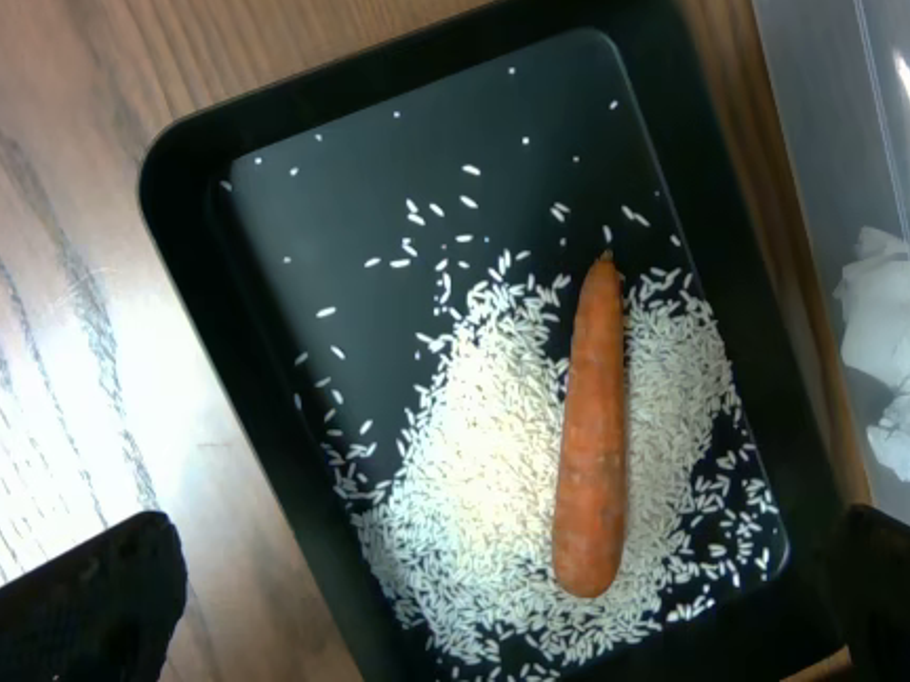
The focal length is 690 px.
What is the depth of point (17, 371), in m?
0.25
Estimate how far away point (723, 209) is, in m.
0.25
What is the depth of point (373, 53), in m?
0.22
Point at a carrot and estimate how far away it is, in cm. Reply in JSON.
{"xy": [592, 453], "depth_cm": 25.6}
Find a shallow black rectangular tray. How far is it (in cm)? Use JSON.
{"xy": [599, 22], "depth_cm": 25.7}
